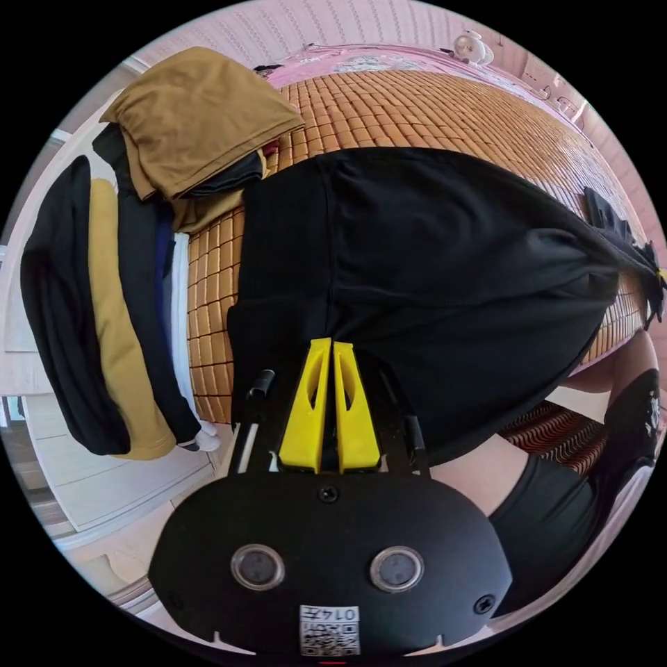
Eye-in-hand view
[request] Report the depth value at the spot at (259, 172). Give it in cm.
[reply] 19.2 cm
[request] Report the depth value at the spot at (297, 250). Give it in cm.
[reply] 19.7 cm
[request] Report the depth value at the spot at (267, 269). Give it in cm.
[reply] 20.6 cm
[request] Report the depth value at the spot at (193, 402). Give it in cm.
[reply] 23.7 cm
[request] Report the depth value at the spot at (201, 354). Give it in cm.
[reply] 23.5 cm
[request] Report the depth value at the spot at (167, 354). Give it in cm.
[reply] 18.5 cm
